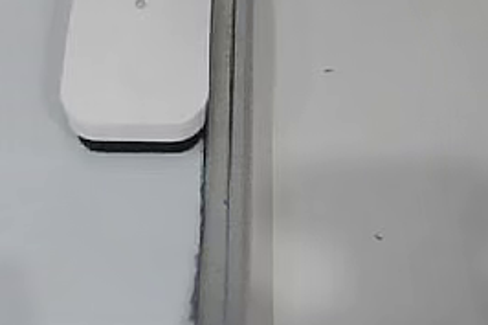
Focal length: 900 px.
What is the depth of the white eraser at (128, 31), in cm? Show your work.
Real span ~ 6.2 cm
Edge pixels: (68, 29), (210, 35)
Apparent span = sqrt((210 - 68)**2 + (35 - 29)**2) = 142 px
Depth = focal length * real span / apparent span = 900 * 6.2 / 142 = 39.3 cm
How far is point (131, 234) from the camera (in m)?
0.366
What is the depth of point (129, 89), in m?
0.374
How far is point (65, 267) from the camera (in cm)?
35.9
